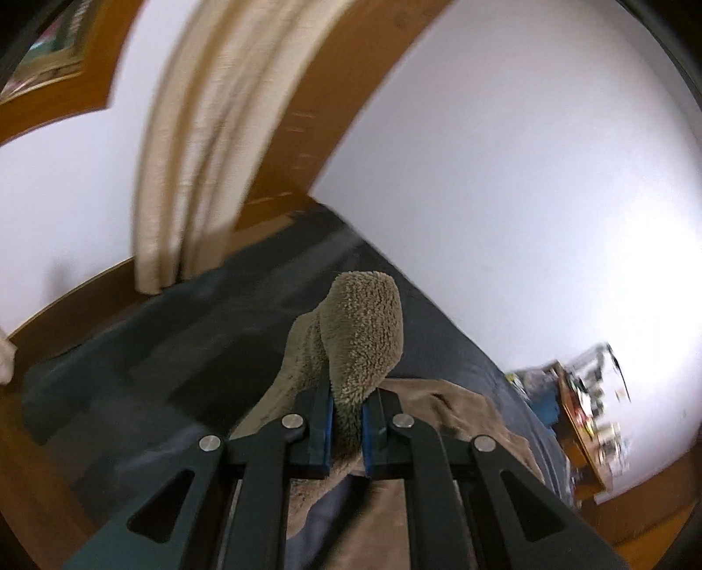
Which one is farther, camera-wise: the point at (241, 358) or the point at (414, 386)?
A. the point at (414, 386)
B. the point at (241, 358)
A.
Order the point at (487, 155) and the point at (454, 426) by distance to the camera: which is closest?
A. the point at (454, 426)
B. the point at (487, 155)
A.
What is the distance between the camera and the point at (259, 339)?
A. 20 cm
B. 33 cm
B.
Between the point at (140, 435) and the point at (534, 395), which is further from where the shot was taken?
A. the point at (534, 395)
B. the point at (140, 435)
A.
